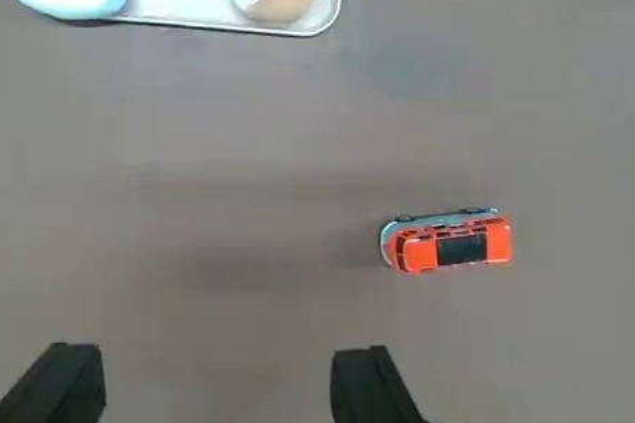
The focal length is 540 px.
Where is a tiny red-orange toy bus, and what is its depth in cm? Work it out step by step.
Pixel: (422, 243)
Edges: (380, 248), (511, 232)
Size in the image = √((511 - 380)² + (248 - 232)²) = 132 px
Physical size ≈ 12.8 cm
Distance = focal length · physical size / size in the image = 540 · 12.8 / 132 = 52.4 cm
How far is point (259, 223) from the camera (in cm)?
56.6
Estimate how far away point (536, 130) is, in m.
0.55
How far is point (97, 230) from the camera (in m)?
0.56
